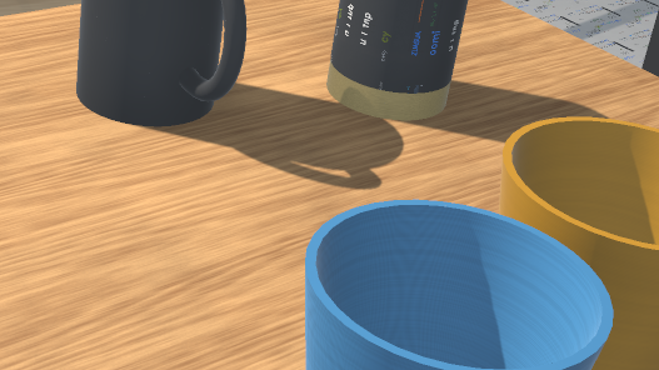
Measured from the camera, the farther of the cup at pixel (639,278) and the mug at pixel (158,1) is the mug.
Of the spot at pixel (489,199) and the spot at pixel (330,344), the lower depth value goes to the spot at pixel (330,344).
The depth of the spot at pixel (488,198) is 57.8 cm.
When the spot at pixel (477,5) and the spot at pixel (360,161) are compared by distance to the camera, the closer is the spot at pixel (360,161).
Looking through the camera, the spot at pixel (639,176) is about 46.2 cm away.
Going straight from the mug at pixel (158,1) to the cup at pixel (639,278) covers 26.4 cm.
The spot at pixel (533,130) sits 44.3 cm from the camera.
Between the spot at pixel (360,161) and the spot at pixel (489,199), the distance is 6.2 cm.
